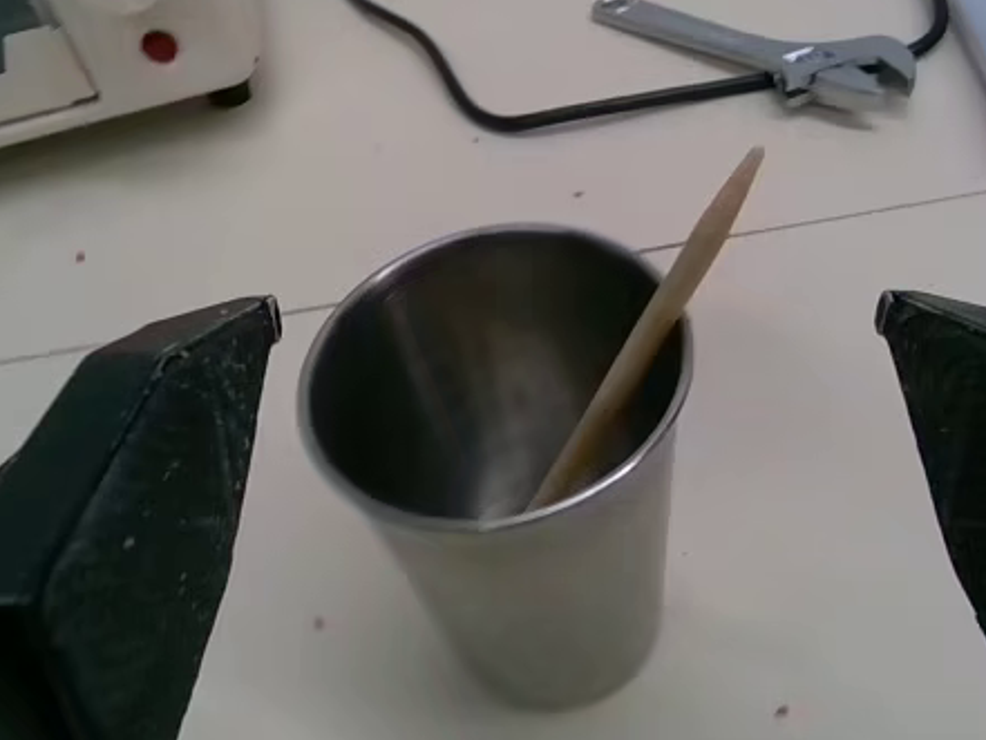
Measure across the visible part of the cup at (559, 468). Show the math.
True size ≈ 9.0 cm
Endpoints: (402, 257), (662, 607)
Size in the image = √((662 - 402)² + (607 - 257)²) = 436 px
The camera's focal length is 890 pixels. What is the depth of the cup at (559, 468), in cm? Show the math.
Depth = focal length × true size / size in the image = 890 × 9.0 / 436 = 18.4 cm
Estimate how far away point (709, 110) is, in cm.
35.2
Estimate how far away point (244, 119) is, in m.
0.39
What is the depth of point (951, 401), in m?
0.09
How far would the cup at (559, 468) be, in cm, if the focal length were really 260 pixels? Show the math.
Depth = focal length × true size / size in the image = 260 × 9.0 / 436 = 5.4 cm
